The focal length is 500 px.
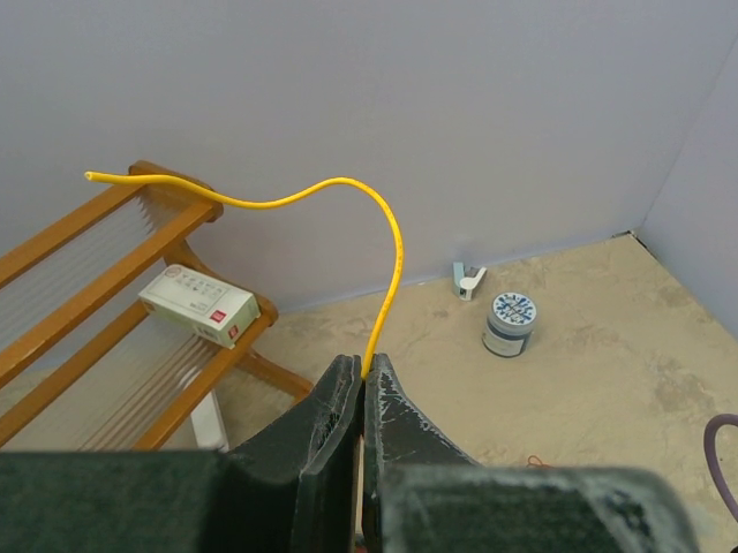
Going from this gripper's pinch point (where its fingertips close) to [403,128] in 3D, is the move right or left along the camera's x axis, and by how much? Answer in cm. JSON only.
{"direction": "right", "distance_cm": 4.2}

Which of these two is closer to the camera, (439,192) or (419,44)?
(419,44)

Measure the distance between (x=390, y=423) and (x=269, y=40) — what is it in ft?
1.575

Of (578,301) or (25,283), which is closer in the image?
(25,283)

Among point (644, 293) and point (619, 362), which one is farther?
point (644, 293)

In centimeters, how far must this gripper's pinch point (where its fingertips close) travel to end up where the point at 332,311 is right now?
60.8

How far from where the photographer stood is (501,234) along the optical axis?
0.784 metres

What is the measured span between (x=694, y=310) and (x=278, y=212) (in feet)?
2.125

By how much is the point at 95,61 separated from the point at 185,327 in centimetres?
26.4

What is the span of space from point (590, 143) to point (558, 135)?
6.6cm

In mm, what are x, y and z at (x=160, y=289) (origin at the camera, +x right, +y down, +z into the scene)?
(-218, 14, 529)

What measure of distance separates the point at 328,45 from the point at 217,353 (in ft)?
1.088

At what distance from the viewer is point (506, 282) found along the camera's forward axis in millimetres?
792

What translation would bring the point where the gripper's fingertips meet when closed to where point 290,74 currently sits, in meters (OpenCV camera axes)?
(-0.080, -0.234, 0.364)

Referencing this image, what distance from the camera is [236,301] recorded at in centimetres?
51.3

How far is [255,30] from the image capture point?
0.473 metres

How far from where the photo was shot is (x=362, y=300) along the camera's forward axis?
768mm

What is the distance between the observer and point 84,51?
447 millimetres

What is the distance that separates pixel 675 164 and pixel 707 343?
0.981ft

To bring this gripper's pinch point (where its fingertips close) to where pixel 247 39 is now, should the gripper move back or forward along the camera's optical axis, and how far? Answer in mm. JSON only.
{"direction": "forward", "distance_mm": 328}

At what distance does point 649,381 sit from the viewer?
659 mm

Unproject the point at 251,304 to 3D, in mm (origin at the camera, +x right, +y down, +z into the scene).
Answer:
(-122, 30, 525)

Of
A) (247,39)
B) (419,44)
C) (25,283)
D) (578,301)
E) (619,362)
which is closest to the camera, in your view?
(25,283)

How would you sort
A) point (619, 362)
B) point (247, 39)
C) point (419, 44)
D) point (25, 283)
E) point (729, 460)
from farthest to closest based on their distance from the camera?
point (619, 362) > point (729, 460) > point (419, 44) > point (247, 39) > point (25, 283)

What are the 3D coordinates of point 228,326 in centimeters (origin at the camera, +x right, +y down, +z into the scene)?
(-13.9, 5.0, 50.1)

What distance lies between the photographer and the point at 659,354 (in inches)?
27.14

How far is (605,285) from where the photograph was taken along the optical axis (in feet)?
2.574
